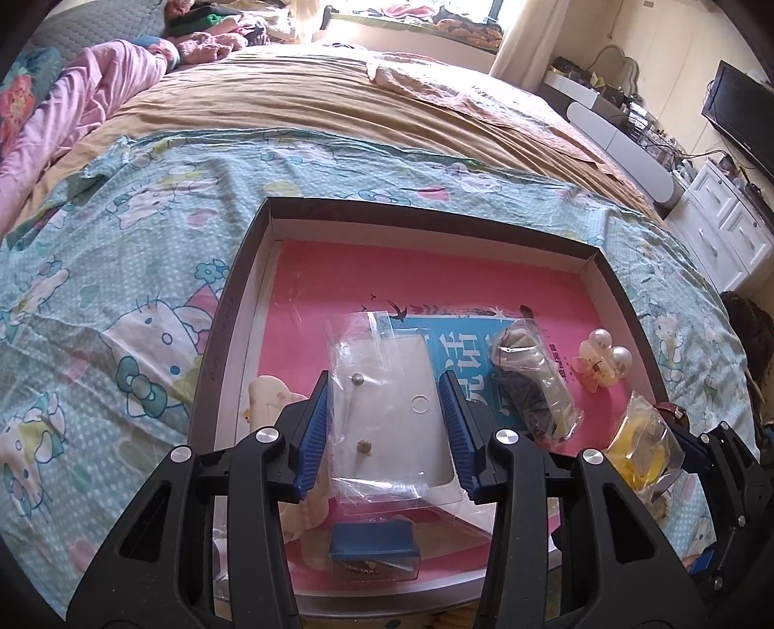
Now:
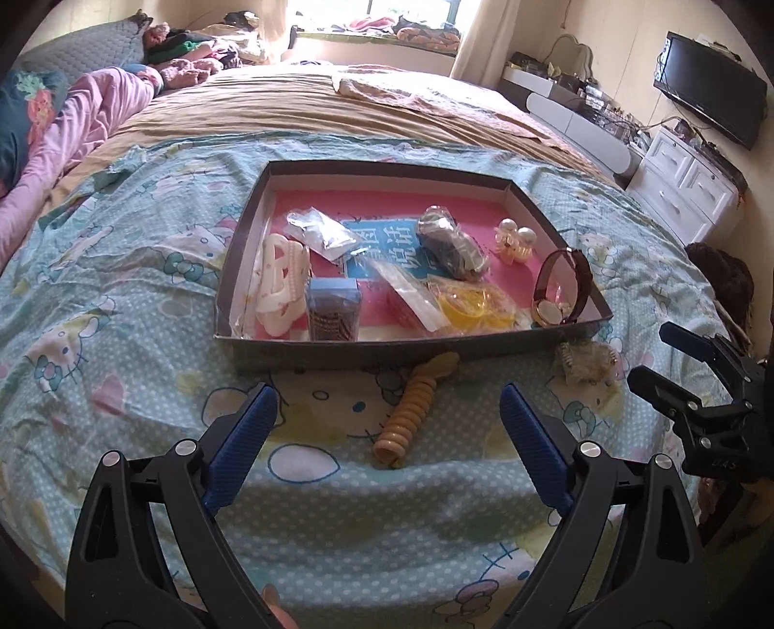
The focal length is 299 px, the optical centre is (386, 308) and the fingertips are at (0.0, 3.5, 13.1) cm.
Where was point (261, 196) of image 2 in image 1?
[255, 256]
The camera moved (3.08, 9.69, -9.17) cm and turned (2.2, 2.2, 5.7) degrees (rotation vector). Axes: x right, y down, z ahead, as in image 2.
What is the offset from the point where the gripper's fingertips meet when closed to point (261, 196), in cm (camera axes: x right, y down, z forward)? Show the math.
In image 1: (255, 256)
Lens distortion: too large to triangulate
Estimated depth ≈ 25.6 cm
Right of the camera ≈ -12.0 cm
Down from the camera ≈ -10.9 cm
From the fingertips = (right, down, depth) − fingertips = (-12.0, -10.9, 25.6) − (0.0, 3.5, 13.1) = (-12.0, -14.4, 12.5) cm
Between the fingers? no
